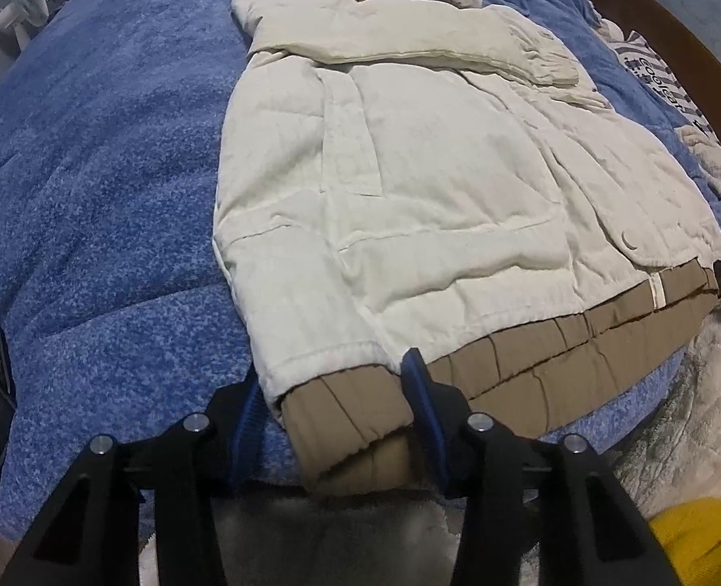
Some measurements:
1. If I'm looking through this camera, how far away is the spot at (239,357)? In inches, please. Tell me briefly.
The camera is 5.3 inches from the spot at (239,357).
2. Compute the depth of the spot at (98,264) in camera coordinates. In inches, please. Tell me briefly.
About 6.7 inches.
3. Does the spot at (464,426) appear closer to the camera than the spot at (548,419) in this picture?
Yes
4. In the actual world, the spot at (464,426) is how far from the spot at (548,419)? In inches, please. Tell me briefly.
Around 2.9 inches, point to point.
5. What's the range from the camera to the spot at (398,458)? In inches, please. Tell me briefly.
It's 4.1 inches away.
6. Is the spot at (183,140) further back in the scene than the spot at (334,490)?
Yes
